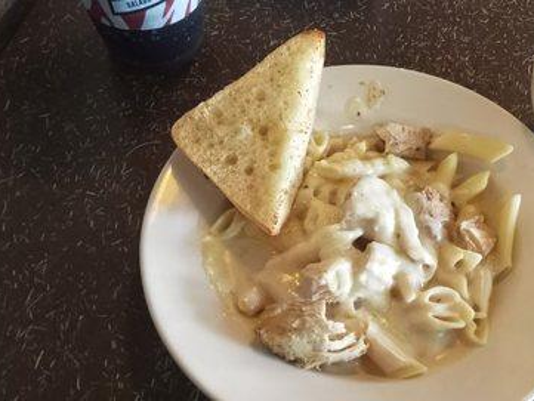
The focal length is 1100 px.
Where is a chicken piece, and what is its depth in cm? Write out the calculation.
Pixel: (308, 335)
Endpoints: (261, 321), (364, 351)
Apparent size = sqrt((364 - 261)^2 + (351 - 321)^2) = 107 px
Actual size: about 5.4 cm
Distance from the camera = focal length * actual size / apparent size = 1100 * 5.4 / 107 = 55.5 cm
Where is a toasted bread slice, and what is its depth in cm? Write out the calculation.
Pixel: (259, 130)
Endpoints: (230, 200), (303, 31)
Apparent size = sqrt((303 - 230)^2 + (200 - 31)^2) = 184 px
Actual size: about 10.3 cm
Distance from the camera = focal length * actual size / apparent size = 1100 * 10.3 / 184 = 61.6 cm
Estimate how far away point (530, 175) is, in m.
0.618
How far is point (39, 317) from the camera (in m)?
0.597
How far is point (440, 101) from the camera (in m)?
0.649
